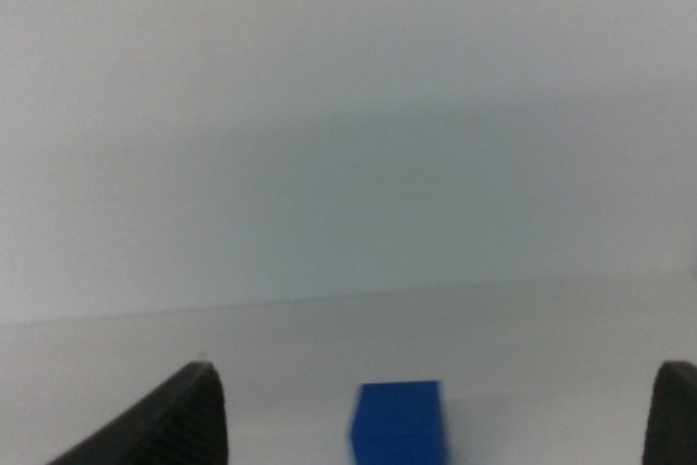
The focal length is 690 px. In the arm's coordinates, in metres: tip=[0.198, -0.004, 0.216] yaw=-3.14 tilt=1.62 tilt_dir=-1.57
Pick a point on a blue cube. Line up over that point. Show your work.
Blue cube: pixel (400, 441)
Going straight down, the gripper lands: below the image
Offset right in the image: about -0.025 m
Offset up in the image: about 0.228 m
Image right, in the arm's axes = (cos(yaw), sin(yaw)) = (cos(-3.14), sin(-3.14)) = (-1.000, -0.002)
Image up, in the arm's axes = (-sin(yaw), cos(yaw)) = (0.002, -1.000)
Move = offset right * image right + offset up * image up = -0.025 * (-1.000, -0.002) + 0.228 * (0.002, -1.000) = (0.025, -0.228) m
Goal = tip + move = (0.198, -0.004) + (0.025, -0.228) = (0.223, -0.232) m
Length of the move = sqrt(0.025^2 + (-0.228)^2) = 0.229 m
Already lined up (within 0.02 m)? 0.229 >= 0.02, so no
